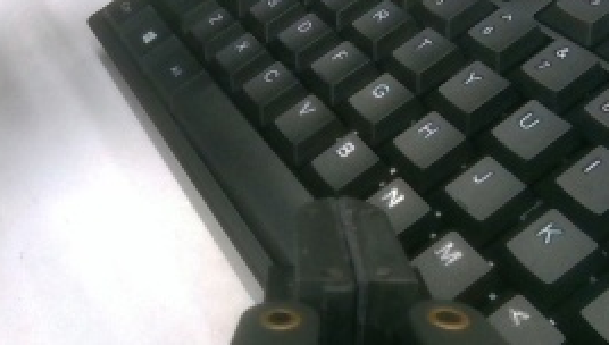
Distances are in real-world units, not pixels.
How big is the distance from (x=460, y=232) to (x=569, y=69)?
0.166 feet

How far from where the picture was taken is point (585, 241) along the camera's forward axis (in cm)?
10.2

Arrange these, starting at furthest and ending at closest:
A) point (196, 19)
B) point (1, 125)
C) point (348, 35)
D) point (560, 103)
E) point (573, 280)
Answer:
point (1, 125) → point (196, 19) → point (348, 35) → point (560, 103) → point (573, 280)

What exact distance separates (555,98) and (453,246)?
4.7 cm

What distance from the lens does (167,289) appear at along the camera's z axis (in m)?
0.141

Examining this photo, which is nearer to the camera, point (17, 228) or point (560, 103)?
point (560, 103)

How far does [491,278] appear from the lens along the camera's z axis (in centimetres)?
10.3

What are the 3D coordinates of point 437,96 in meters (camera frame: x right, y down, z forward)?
(0.035, -0.020, 0.132)

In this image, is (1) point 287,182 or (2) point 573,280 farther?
(1) point 287,182

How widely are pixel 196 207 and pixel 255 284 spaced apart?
3.5 centimetres

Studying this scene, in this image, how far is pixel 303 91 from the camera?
14.6 centimetres

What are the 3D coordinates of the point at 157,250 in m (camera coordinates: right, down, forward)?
(-0.045, 0.024, 0.148)

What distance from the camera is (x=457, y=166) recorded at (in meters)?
0.121

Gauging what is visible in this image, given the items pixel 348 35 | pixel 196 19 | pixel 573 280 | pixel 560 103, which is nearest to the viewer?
pixel 573 280

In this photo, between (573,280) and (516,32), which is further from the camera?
(516,32)

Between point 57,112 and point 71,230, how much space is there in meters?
0.058

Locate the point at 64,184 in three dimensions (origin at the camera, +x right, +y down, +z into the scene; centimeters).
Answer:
(-8.5, 0.4, 17.2)

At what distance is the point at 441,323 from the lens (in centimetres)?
6.6

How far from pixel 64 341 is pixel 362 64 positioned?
0.117m

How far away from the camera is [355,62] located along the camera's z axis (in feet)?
0.475

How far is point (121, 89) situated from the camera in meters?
0.193

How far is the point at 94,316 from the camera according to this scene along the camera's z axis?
0.141m

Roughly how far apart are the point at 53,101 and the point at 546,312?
0.619 feet
